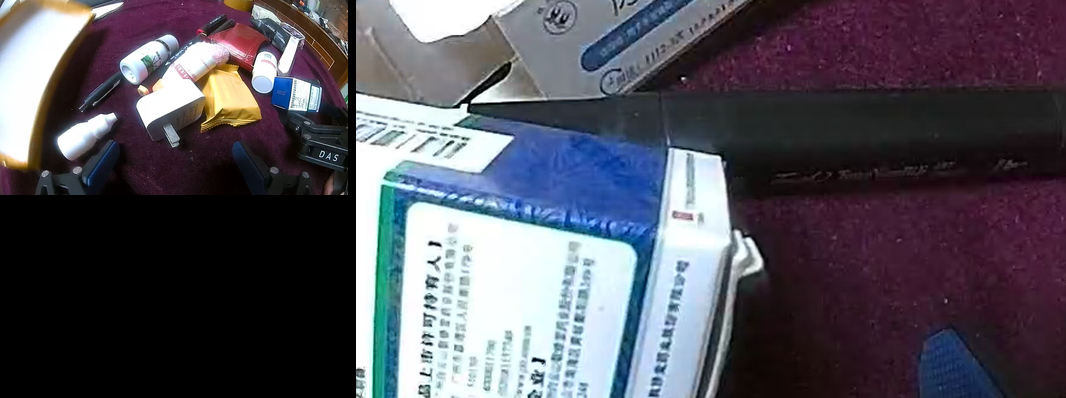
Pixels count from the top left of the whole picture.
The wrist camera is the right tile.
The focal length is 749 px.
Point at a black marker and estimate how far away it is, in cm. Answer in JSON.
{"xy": [880, 131], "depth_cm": 12.6}
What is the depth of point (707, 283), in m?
0.075
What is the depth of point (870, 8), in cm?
15.2
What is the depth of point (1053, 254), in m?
0.118
